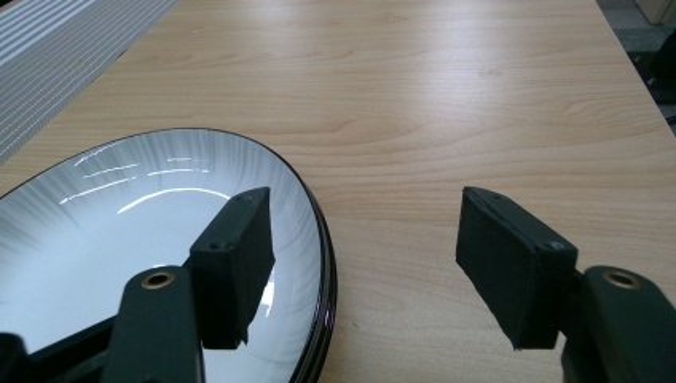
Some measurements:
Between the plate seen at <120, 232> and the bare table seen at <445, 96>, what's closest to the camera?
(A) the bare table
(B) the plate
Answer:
B
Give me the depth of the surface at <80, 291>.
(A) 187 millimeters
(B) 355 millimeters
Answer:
A
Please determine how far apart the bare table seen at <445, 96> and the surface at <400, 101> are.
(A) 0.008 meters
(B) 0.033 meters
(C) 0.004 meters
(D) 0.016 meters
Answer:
B
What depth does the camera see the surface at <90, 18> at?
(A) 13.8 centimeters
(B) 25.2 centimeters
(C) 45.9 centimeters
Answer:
C
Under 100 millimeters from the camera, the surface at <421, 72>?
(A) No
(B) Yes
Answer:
A
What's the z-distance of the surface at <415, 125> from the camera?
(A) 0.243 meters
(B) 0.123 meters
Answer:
A
